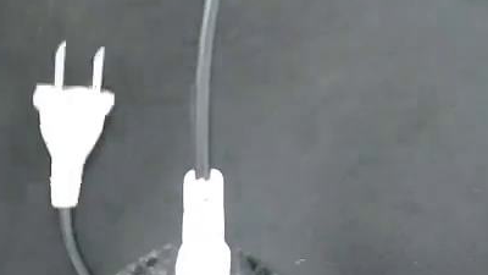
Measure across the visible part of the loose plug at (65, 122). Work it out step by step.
Actual size ≈ 2.2 cm
Opposite edges: (37, 112), (100, 136)
Size in the image = √((100 - 37)² + (136 - 112)²) = 67 px
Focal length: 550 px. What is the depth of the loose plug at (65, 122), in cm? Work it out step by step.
Depth = focal length · actual size / size in the image = 550 · 2.2 / 67 = 18.1 cm
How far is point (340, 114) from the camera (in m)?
0.199
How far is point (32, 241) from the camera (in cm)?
20.1
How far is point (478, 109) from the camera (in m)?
0.201
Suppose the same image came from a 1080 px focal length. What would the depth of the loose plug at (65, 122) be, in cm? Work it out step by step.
Depth = focal length · actual size / size in the image = 1080 · 2.2 / 67 = 35.5 cm
